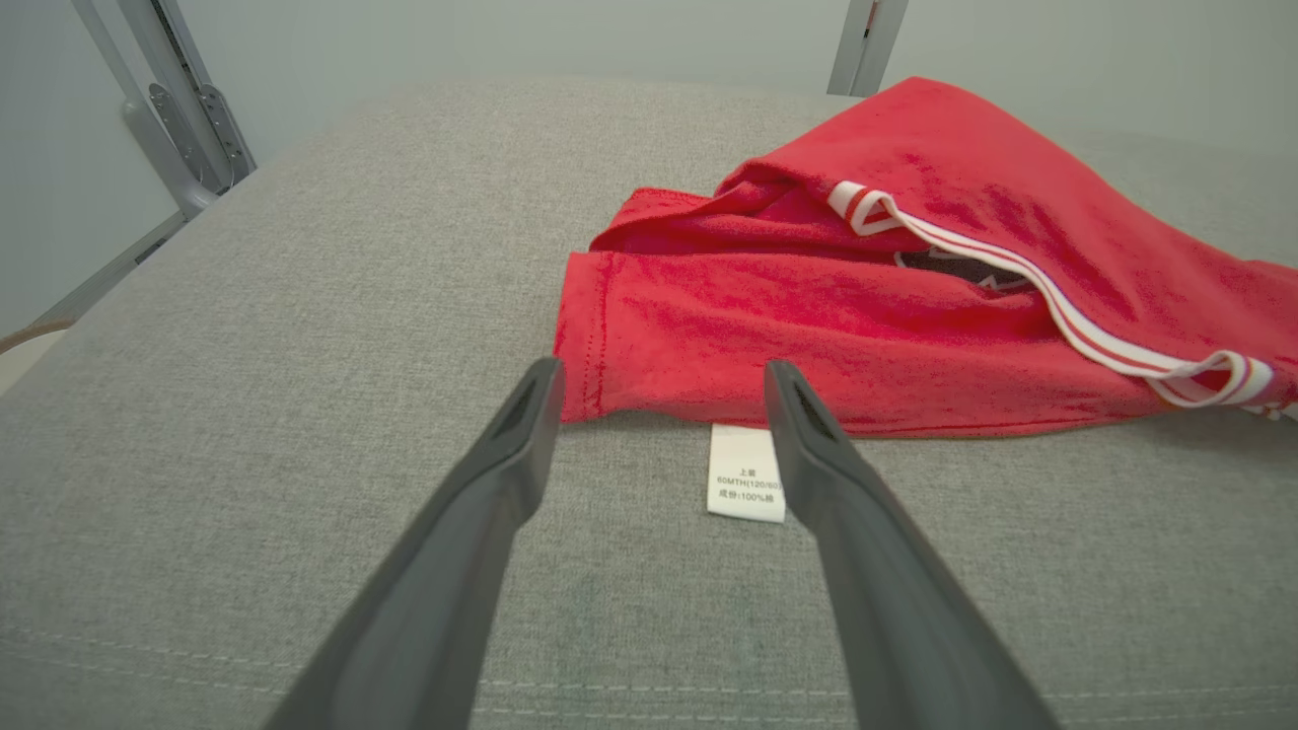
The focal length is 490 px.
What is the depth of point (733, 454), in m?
0.174
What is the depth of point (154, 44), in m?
0.707
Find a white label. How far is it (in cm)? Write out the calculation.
Pixel: (745, 471)
Edge pixels: (744, 518), (751, 429)
Span in the image = sqrt((751 - 744)^2 + (518 - 429)^2) = 89 px
Actual span: about 3.2 cm
Depth = focal length * actual span / span in the image = 490 * 3.2 / 89 = 17.6 cm
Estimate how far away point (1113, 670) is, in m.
0.144
